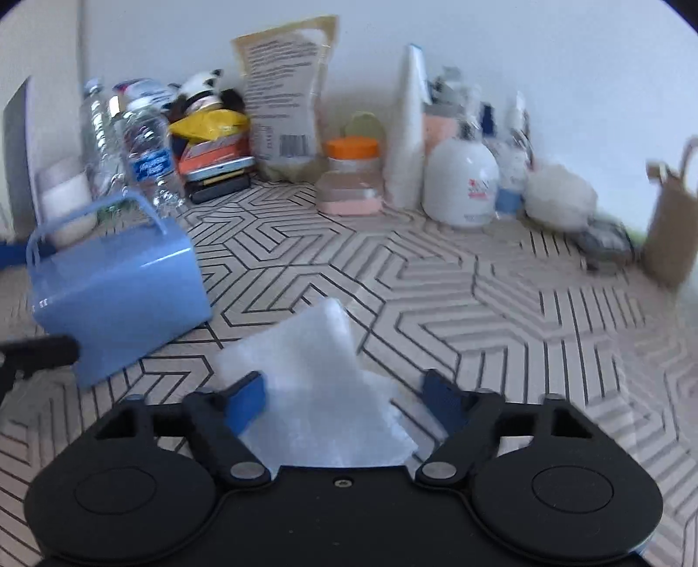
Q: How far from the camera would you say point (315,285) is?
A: Somewhere near 23.1 cm.
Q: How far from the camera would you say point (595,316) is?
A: Somewhere near 19.2 cm.
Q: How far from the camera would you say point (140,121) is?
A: Somewhere near 29.1 cm.
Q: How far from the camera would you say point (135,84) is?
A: Somewhere near 43.5 cm.
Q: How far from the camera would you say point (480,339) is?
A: Somewhere near 18.4 cm.
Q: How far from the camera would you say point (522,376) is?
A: Somewhere near 16.0 cm.
